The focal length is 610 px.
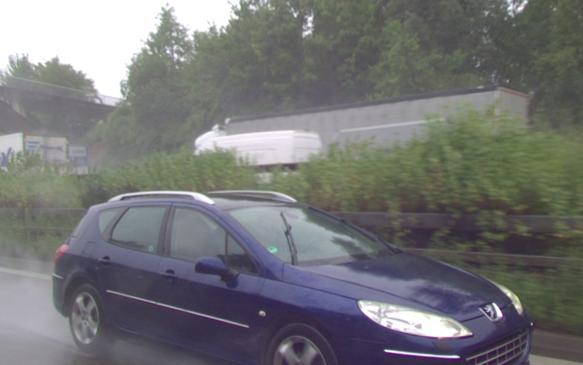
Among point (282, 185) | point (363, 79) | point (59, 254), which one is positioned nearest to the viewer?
point (59, 254)

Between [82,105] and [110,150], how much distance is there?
707cm

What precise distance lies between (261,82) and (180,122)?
495 inches

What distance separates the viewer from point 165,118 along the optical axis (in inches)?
2229

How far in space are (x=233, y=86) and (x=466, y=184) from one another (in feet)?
128

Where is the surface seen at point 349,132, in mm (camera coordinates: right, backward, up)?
(1904, -19962, 1615)

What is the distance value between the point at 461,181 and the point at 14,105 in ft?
185

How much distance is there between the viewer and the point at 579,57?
96.8ft

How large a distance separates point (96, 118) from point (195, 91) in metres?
23.1

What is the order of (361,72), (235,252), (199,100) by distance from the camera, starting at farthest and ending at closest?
(199,100) → (361,72) → (235,252)

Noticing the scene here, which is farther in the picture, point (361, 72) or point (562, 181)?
point (361, 72)

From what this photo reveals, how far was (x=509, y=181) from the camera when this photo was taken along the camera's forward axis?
6814 mm

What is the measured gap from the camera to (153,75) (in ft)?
179

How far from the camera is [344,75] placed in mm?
40237

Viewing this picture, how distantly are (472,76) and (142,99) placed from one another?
2861 centimetres

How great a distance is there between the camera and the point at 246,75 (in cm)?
4380

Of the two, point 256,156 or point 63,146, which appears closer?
point 256,156

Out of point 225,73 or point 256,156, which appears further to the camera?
point 225,73

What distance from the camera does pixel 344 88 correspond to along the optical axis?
40521 mm

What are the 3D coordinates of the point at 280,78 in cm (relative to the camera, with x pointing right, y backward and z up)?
(-75, -4125, 691)

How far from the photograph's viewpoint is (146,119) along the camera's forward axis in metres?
54.7

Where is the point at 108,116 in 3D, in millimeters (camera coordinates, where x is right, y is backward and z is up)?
(-20303, -67201, 7089)

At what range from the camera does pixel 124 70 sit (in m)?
59.5
